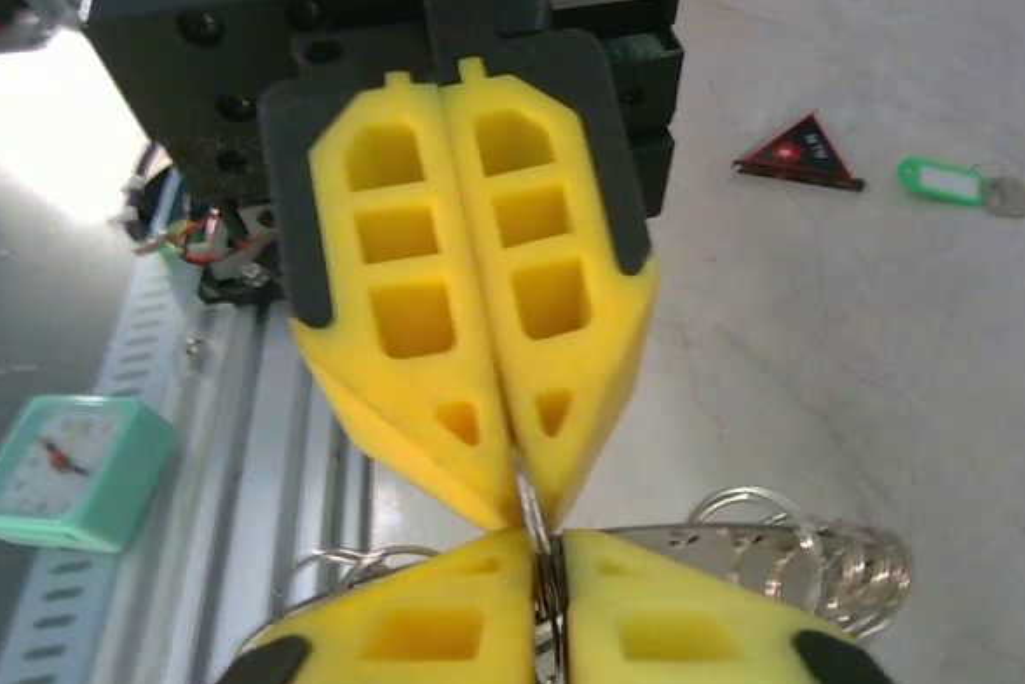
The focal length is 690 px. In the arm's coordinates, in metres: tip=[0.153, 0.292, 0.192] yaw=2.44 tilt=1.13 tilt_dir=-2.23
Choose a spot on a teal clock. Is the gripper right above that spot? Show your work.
Teal clock: pixel (79, 465)
Going straight down, the gripper lands at: (552, 564)
Offset right in the picture ≈ -0.216 m
Offset up in the picture ≈ 0.098 m
Picture right, in the arm's axes = (cos(yaw), sin(yaw)) = (cos(2.44), sin(2.44)) = (-0.764, 0.645)
Picture up, in the arm's axes = (-sin(yaw), cos(yaw)) = (-0.645, -0.764)
Move = offset right × picture right + offset up × picture up = -0.216 × (-0.764, 0.645) + 0.098 × (-0.645, -0.764) = (0.102, -0.214) m
Goal = tip + move = (0.153, 0.292) + (0.102, -0.214) = (0.255, 0.078) m
Length of the move = √(0.102² + (-0.214)²) = 0.237 m
Lined up (within 0.02 m)? 0.237 ≥ 0.02, so no
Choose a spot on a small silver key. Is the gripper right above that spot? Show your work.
Small silver key: pixel (1008, 194)
Going straight down, the gripper lands at: (552, 564)
Offset right in the picture ≈ 0.226 m
Offset up in the picture ≈ 0.234 m
Picture right, in the arm's axes = (cos(yaw), sin(yaw)) = (cos(2.44), sin(2.44)) = (-0.764, 0.645)
Picture up, in the arm's axes = (-sin(yaw), cos(yaw)) = (-0.645, -0.764)
Move = offset right × picture right + offset up × picture up = 0.226 × (-0.764, 0.645) + 0.234 × (-0.645, -0.764) = (-0.324, -0.033) m
Goal = tip + move = (0.153, 0.292) + (-0.324, -0.033) = (-0.171, 0.259) m
Length of the move = √((-0.324)² + (-0.033)²) = 0.326 m
Lined up (within 0.02 m)? 0.326 ≥ 0.02, so no
